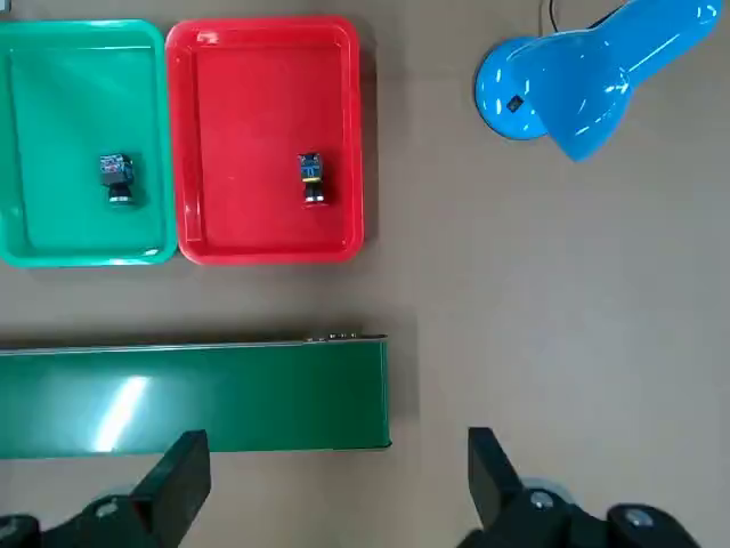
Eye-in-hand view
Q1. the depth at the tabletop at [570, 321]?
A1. 662 millimetres

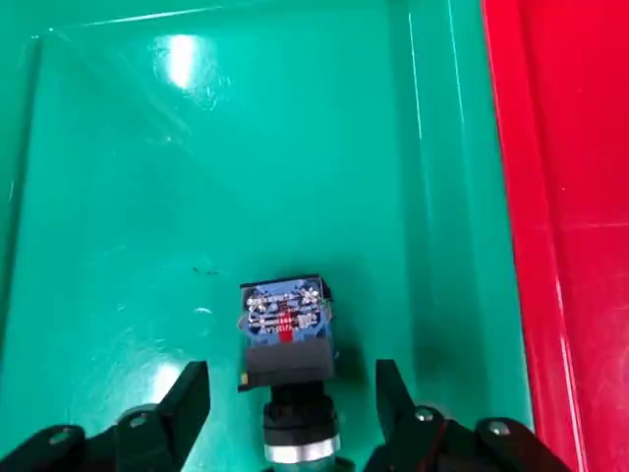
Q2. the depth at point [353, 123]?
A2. 188 millimetres

